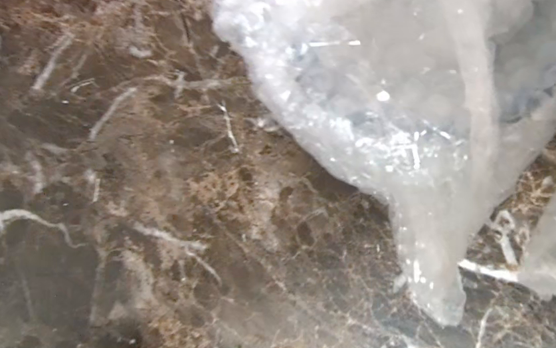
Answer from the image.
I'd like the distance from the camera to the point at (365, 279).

Approx. 20.0 cm

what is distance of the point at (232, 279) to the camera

Approx. 23.5 cm

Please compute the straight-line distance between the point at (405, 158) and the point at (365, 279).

Approx. 9.6 cm

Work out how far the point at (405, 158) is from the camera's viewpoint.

Approx. 11.7 cm

